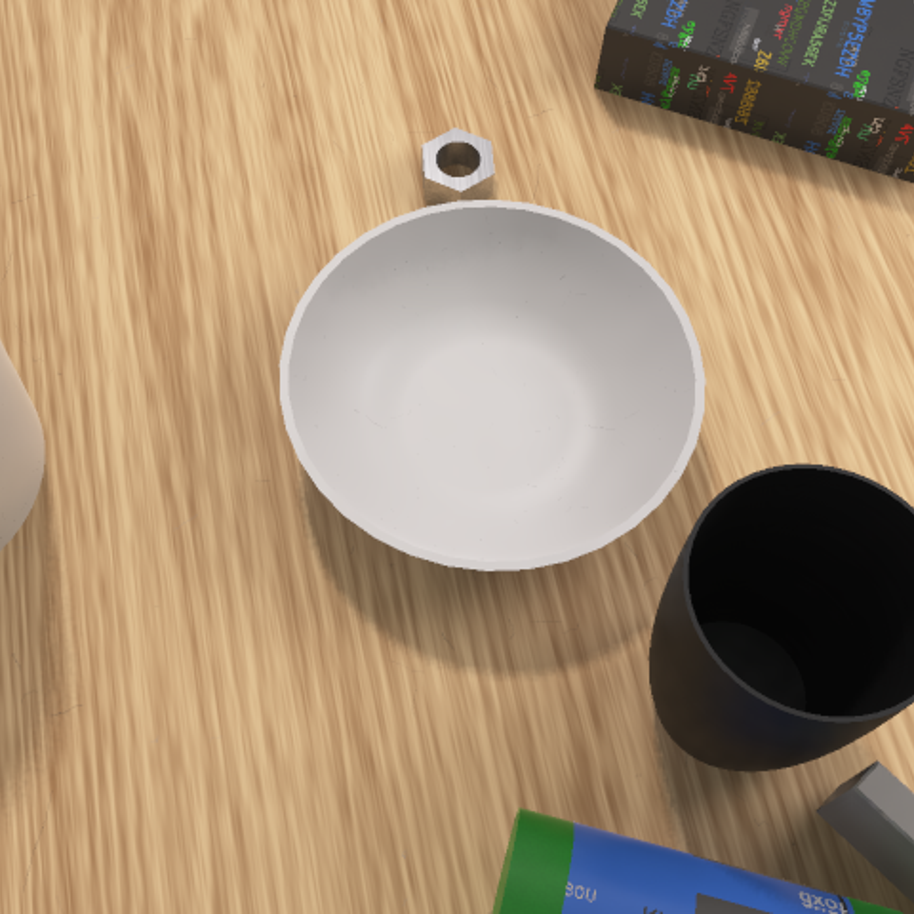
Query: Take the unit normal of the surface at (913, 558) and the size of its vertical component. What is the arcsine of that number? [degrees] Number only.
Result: 1
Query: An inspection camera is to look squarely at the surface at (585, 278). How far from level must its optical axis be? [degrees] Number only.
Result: 39
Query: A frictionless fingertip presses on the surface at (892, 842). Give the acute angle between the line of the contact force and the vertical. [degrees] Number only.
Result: 90
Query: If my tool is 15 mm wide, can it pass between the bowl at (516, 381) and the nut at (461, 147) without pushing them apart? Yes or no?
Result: Yes.
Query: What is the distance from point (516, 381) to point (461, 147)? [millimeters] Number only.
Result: 98
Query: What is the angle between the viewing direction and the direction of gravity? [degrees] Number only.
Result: 26
